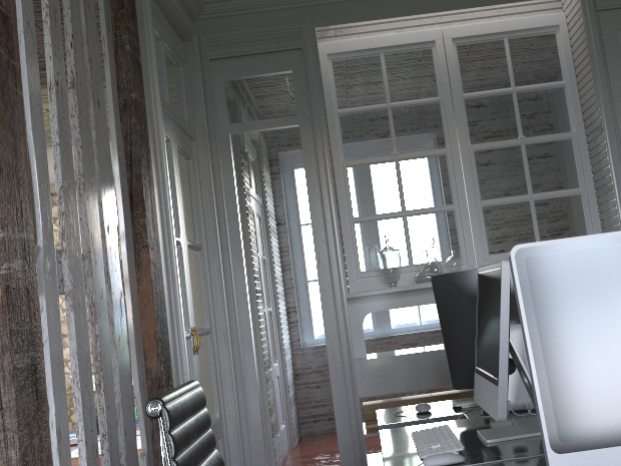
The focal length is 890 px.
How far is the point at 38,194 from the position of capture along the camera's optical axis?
7.25 ft

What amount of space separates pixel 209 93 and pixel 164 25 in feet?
2.30

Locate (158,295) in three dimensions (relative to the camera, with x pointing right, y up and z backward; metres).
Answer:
(-0.53, -0.22, -3.19)

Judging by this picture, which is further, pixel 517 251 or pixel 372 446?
pixel 372 446

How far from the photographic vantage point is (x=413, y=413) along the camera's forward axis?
3250mm

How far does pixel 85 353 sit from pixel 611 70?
338 cm

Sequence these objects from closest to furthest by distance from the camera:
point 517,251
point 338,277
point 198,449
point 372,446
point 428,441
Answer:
point 517,251 → point 198,449 → point 428,441 → point 338,277 → point 372,446

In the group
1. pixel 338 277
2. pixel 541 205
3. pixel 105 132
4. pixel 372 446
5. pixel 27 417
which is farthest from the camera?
pixel 372 446

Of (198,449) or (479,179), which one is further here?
(479,179)

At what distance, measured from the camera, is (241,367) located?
4666 millimetres

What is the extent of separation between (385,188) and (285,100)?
2.54 feet

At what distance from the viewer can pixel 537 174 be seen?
16.5ft

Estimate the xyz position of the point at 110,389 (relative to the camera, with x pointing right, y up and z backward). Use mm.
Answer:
(-573, -447, -2624)

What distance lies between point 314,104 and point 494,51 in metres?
1.17

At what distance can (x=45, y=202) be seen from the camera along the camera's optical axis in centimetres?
225

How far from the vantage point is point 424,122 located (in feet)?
16.7

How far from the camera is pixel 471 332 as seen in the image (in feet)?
10.1

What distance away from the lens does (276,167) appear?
28.1 feet

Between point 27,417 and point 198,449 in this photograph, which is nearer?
point 27,417

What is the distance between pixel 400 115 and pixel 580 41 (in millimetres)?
1096

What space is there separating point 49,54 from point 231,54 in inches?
95.3

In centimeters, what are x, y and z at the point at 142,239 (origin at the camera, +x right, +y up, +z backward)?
(-58, -2, -313)

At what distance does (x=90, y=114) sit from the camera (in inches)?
109
